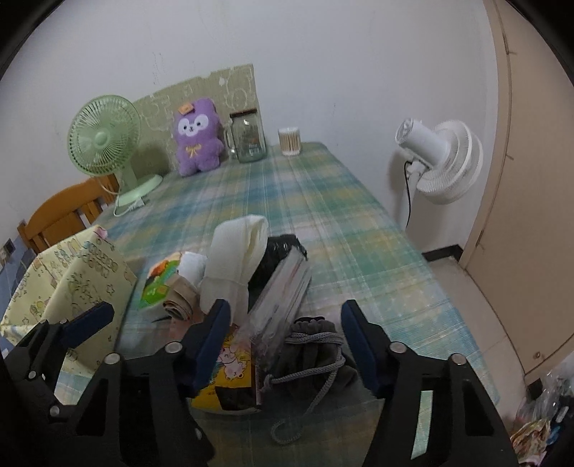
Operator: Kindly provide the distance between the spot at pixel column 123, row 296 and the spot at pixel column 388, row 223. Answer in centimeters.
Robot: It's about 35.5 centimeters.
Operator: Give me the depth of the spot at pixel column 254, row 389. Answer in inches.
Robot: 5.0 inches.
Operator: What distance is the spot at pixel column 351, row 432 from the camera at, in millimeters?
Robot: 108 millimeters from the camera.
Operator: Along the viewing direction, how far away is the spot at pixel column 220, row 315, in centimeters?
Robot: Somewhere near 10.0 centimeters.
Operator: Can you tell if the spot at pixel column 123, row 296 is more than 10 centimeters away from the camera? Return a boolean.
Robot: true
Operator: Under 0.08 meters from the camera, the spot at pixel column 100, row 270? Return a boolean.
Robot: false
